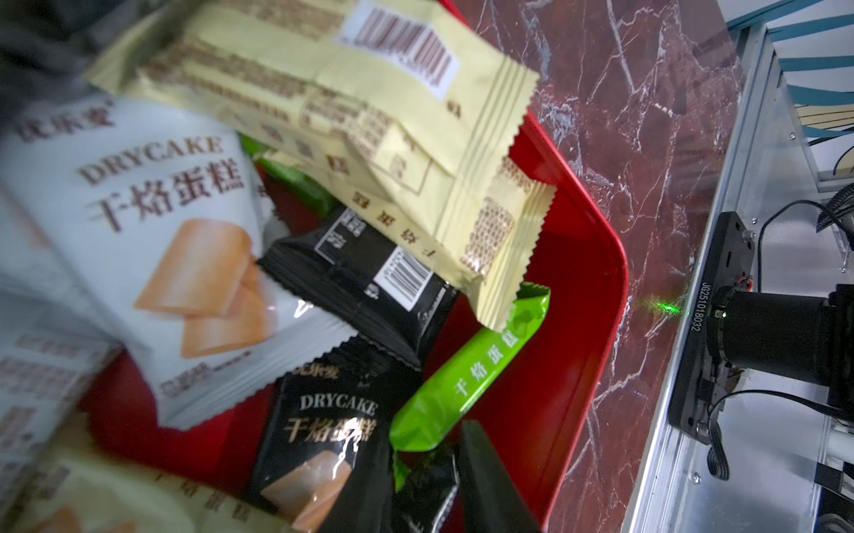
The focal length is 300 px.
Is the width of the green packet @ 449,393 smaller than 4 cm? Yes
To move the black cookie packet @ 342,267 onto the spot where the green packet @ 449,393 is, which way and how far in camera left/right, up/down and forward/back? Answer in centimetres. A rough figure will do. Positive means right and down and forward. +3, +4, +1
